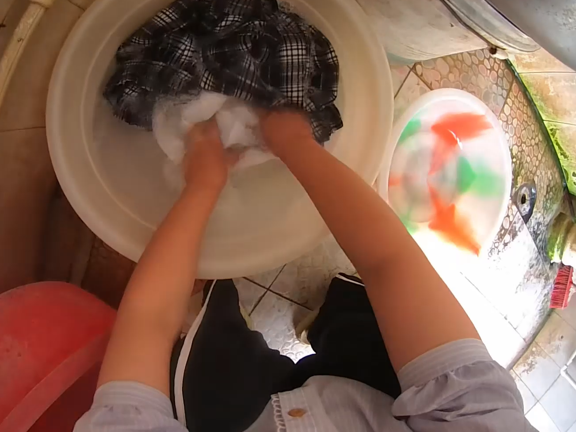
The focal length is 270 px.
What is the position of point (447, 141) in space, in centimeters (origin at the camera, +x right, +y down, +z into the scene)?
(39.0, -18.5, 56.4)

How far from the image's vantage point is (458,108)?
470 millimetres

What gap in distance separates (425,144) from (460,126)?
4.11 inches

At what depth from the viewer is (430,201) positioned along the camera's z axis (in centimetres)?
60.5

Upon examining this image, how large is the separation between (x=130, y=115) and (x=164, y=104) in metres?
0.058

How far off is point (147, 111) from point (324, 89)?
27.4 cm

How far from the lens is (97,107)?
326 mm

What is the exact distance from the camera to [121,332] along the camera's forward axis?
0.198 meters

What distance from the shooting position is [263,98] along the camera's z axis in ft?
1.232

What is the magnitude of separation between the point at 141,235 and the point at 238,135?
21.8 cm

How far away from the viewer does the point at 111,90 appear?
0.332 meters

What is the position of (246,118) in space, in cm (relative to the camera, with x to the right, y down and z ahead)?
(-6.5, -15.8, 41.5)

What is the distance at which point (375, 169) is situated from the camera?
0.356 meters

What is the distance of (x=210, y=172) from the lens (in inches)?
15.29

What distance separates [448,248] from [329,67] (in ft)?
1.746

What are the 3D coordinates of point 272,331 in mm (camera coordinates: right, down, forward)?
(-35, 292, 650)

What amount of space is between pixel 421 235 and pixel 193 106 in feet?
1.872

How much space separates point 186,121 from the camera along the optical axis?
0.380 metres
